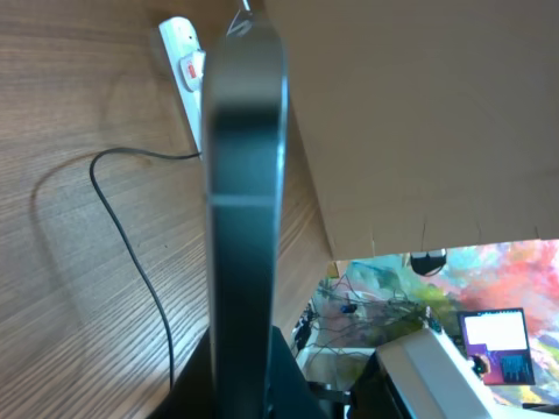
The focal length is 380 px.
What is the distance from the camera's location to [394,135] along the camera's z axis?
0.862 meters

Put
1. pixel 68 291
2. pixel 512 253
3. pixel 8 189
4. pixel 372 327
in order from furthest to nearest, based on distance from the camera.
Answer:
pixel 372 327, pixel 512 253, pixel 68 291, pixel 8 189

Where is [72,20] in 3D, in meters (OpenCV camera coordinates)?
(-0.225, -0.207, 0.389)

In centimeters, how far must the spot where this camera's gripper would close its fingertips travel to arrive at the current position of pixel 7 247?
30.0

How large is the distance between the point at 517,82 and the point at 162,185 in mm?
693

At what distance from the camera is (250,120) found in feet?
0.146

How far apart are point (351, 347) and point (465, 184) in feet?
6.374

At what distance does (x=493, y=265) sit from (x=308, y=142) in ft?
6.105

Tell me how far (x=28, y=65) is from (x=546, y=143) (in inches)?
34.15

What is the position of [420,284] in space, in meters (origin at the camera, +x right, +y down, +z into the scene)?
(0.878, 0.470, 2.446)

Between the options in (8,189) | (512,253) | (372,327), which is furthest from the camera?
(372,327)

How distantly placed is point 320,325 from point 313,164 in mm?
1984

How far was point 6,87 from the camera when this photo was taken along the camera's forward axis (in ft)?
1.035

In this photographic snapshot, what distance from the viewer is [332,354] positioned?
246.8 centimetres

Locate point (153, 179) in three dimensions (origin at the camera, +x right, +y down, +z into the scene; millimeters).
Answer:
(-160, -38, 465)

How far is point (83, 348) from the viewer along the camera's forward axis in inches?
13.67

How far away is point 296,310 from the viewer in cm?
77.6

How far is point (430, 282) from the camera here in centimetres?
242.6

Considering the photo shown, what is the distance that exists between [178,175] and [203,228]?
0.086 metres

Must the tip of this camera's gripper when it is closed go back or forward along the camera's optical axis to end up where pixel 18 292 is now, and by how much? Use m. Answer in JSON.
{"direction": "forward", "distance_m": 0.206}

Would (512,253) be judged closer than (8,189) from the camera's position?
No

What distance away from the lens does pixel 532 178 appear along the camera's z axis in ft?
2.619

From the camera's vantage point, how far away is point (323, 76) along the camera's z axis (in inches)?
34.30

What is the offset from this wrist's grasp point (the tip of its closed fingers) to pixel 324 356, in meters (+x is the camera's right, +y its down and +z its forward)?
(0.295, 0.920, 2.378)

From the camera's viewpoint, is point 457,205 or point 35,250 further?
point 457,205

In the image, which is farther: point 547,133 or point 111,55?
point 547,133

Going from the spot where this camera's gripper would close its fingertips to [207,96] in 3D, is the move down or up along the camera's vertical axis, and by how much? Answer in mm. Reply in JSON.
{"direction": "up", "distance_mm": 48}
